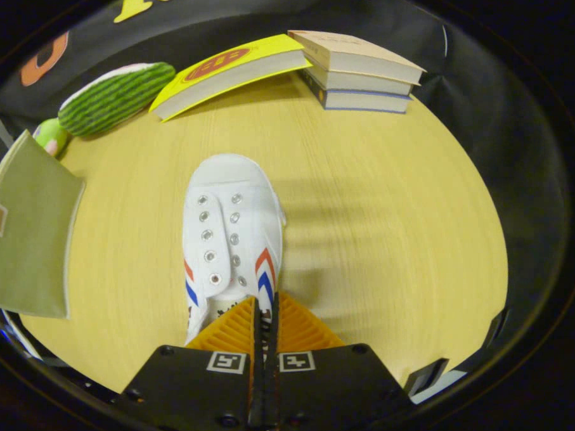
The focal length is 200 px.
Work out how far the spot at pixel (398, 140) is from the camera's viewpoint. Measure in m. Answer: Roughly 0.242 m
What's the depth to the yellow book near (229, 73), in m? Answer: Roughly 0.214 m
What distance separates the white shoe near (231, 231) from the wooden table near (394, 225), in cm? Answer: Roughly 15.6 cm
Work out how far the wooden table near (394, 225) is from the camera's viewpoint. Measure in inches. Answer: Roughly 7.4 in
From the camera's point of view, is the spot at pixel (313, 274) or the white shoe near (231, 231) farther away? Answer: The spot at pixel (313, 274)
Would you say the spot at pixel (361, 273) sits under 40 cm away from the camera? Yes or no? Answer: Yes
